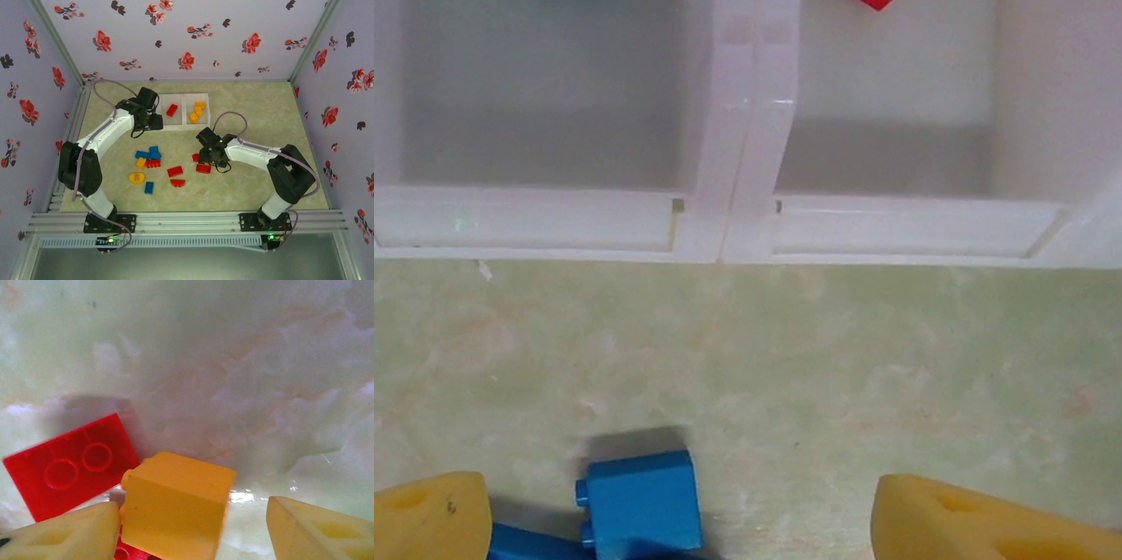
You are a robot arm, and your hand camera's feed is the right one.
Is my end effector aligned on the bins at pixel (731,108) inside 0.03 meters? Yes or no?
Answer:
no
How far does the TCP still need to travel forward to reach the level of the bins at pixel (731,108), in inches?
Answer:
Estimated 3.0 inches.
